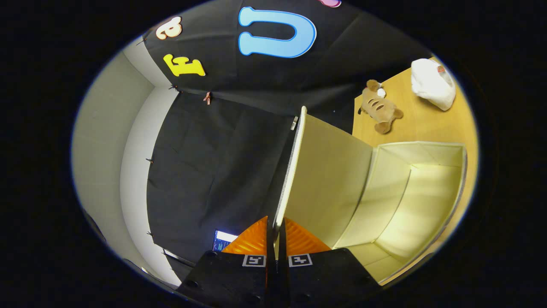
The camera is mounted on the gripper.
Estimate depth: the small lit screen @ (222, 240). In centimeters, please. ~81.5 cm
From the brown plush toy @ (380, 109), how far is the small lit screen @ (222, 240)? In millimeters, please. ~1241 mm
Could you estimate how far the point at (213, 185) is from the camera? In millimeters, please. ~994 mm
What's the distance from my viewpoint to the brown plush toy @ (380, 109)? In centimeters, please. ~34.3 cm
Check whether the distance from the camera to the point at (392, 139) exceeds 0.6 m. No
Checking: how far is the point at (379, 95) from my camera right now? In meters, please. ~0.365 m
